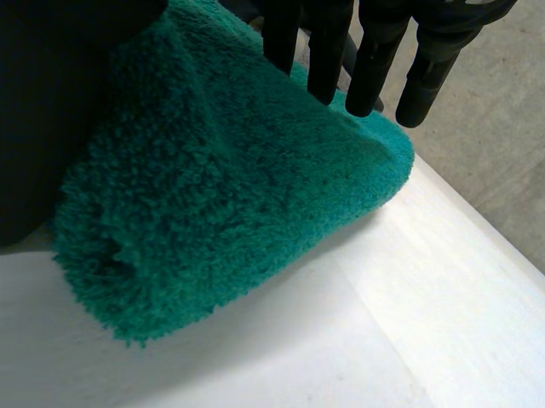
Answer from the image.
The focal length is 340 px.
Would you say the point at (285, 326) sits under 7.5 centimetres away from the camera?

no

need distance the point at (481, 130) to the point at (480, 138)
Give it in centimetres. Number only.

1.4

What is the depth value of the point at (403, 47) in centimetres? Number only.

71.4

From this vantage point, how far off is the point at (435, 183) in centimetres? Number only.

52.9

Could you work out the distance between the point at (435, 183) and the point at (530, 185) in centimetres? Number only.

16.5

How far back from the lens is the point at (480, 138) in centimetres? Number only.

59.9

